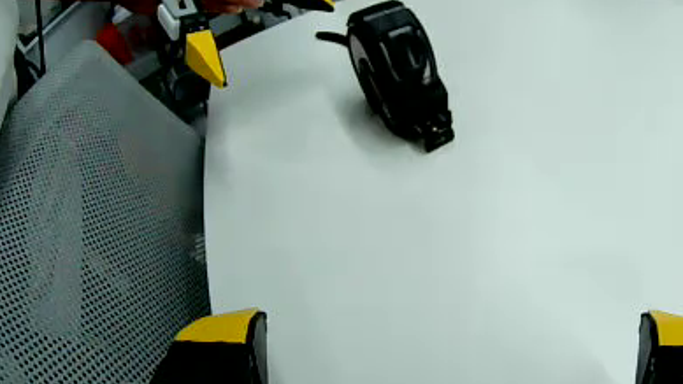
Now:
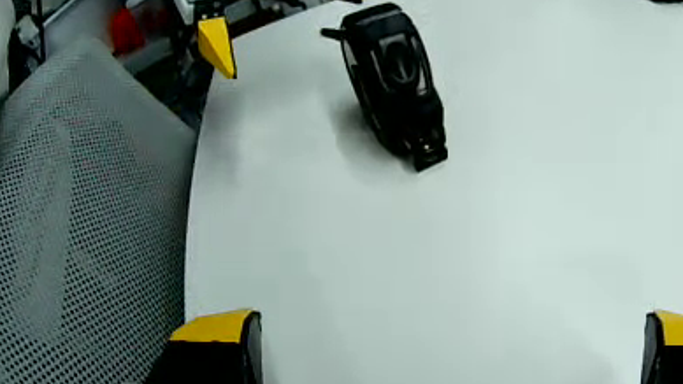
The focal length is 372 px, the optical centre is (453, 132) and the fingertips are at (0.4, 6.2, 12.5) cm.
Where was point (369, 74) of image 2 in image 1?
[379, 65]
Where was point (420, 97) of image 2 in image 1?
[426, 85]
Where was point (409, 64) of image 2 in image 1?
[417, 53]
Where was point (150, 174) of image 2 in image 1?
[159, 175]
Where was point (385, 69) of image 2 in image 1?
[395, 59]
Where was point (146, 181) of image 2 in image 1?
[156, 182]
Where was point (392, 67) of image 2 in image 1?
[401, 57]
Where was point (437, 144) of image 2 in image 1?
[444, 126]
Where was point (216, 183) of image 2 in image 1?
[228, 178]
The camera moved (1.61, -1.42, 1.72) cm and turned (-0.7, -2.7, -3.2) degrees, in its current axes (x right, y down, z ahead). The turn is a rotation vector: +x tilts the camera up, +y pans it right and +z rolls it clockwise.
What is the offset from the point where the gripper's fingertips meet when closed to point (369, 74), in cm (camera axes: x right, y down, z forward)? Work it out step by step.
In image 1: (379, 65)
Lens distortion: small
Without the rotation = (379, 65) rotated by (0.7, 2.7, 3.2) degrees = (401, 57)
Shift in x = 401 − 369 = 32 px
Pixels from centre = 401 − 453 = -52 px
Depth = (focal length × move right − pixels from centre × move ahead) ÷ shift = (372 × 1.61 − (-52) × 1.72) ÷ 32 = (598.92 − (-89.44)) ÷ 32 = 688.36 ÷ 32 = 21.5 cm
Right of the camera ≈ -5.0 cm
Down from the camera ≈ -3.5 cm
From the fingertips = (right, down, depth) − fingertips = (-5.0, -3.5, 21.5) − (0.4, 6.2, 12.5) = (-5.4, -9.7, 9.0) cm
Between the fingers? no
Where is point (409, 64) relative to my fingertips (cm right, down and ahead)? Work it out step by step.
In image 1: (417, 53)
Lens distortion: small
Without the rotation = (417, 53) rotated by (0.7, 2.7, 3.2) degrees = (439, 47)
Shift in x = 439 − 409 = 30 px
Pixels from centre = 439 − 453 = -14 px
Depth = (focal length × move right − pixels from centre × move ahead) ÷ shift = (372 × 1.61 − (-14) × 1.72) ÷ 30 = (598.92 − (-24.08)) ÷ 30 = 623 ÷ 30 = 20.8 cm
Right of the camera = (x − centre x) × depth ÷ focal length = (409 − 453) × 20.8 ÷ 372 = -2.5 cm
Down from the camera = (y − centre y) × depth ÷ focal length = (64 − 132) × 20.8 ÷ 372 = -3.8 cm
From the fingertips = (right, down, depth) − fingertips = (-2.5, -3.8, 20.8) − (0.4, 6.2, 12.5) = (-2.9, -10.0, 8.3) cm
Between the fingers? no
